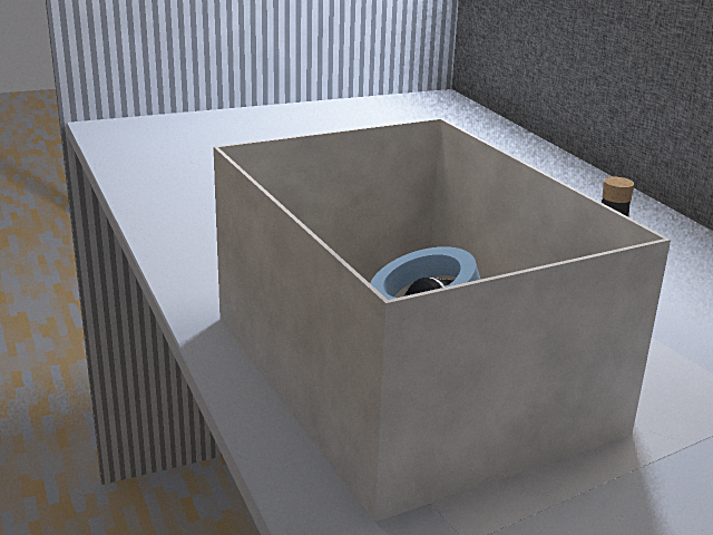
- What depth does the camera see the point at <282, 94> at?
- 1.95 metres
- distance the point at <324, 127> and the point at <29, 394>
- 1.23 metres
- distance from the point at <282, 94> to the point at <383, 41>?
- 0.25 metres
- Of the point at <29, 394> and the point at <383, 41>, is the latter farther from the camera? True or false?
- False
